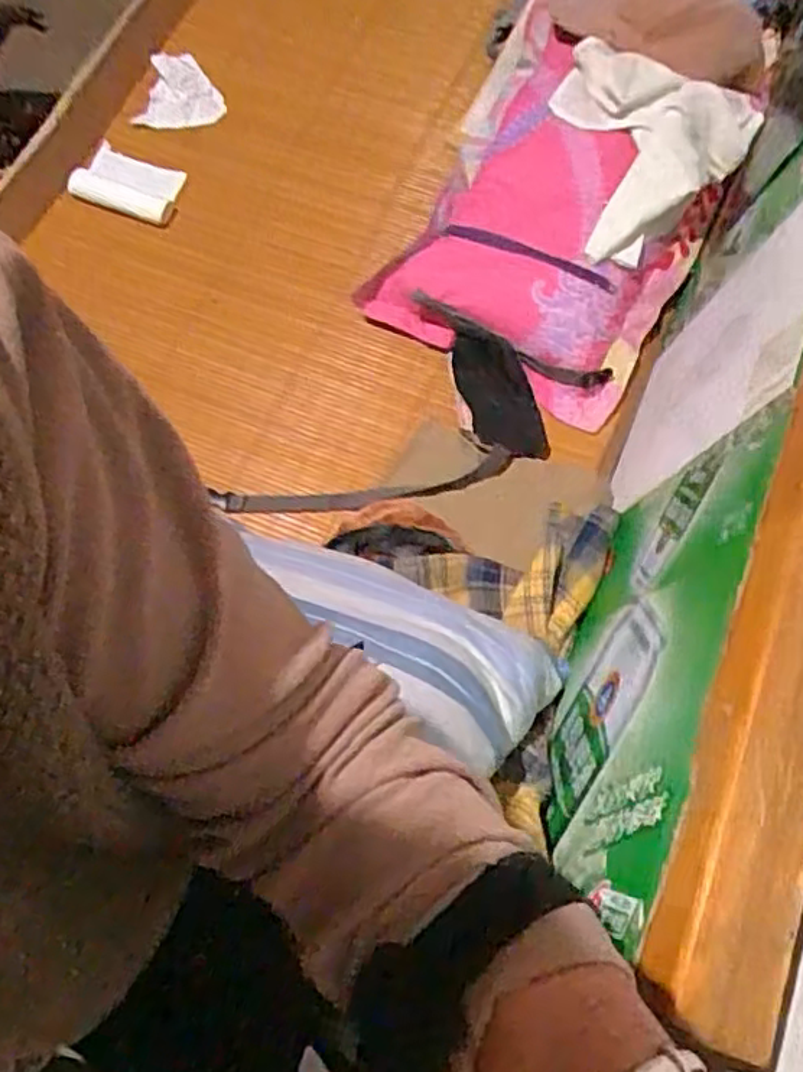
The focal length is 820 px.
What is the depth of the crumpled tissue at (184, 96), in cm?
115.7
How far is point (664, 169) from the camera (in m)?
0.952
